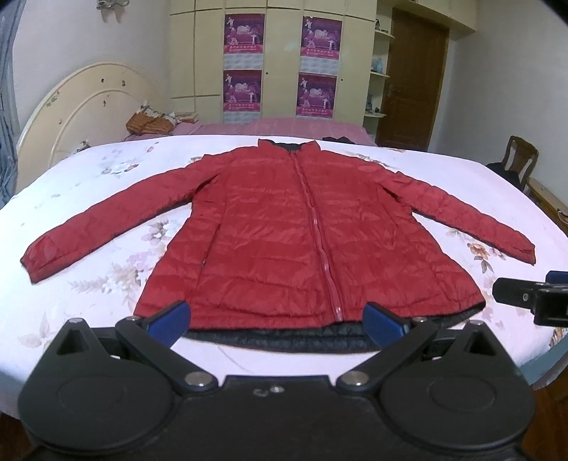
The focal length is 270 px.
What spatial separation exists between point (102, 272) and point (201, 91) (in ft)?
8.816

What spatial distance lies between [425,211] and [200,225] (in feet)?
1.584

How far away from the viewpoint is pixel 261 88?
7.889ft

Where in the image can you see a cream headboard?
(85,103)

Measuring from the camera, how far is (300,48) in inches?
83.70

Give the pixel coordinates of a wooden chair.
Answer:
(518,160)

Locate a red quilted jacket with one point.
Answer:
(277,231)

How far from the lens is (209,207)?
0.486 meters

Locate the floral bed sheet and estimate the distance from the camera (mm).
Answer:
[107, 170], 657 mm

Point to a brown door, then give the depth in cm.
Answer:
[412, 82], 251.8 cm

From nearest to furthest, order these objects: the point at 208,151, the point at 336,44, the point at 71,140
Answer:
1. the point at 208,151
2. the point at 71,140
3. the point at 336,44

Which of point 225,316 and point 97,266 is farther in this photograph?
point 97,266

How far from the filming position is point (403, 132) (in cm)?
294.5

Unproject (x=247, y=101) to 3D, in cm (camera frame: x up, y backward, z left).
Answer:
(147.8, -249.8, 34.4)

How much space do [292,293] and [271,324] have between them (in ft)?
0.164

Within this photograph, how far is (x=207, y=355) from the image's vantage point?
271mm

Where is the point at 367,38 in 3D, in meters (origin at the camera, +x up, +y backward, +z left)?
(2.060, -1.984, -0.873)

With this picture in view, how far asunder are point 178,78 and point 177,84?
0.071 m

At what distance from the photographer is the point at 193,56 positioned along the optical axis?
2136 millimetres

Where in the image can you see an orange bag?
(146, 122)

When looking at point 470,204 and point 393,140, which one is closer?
point 470,204

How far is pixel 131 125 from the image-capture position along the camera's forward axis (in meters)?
1.696

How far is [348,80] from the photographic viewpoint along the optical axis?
231.2cm
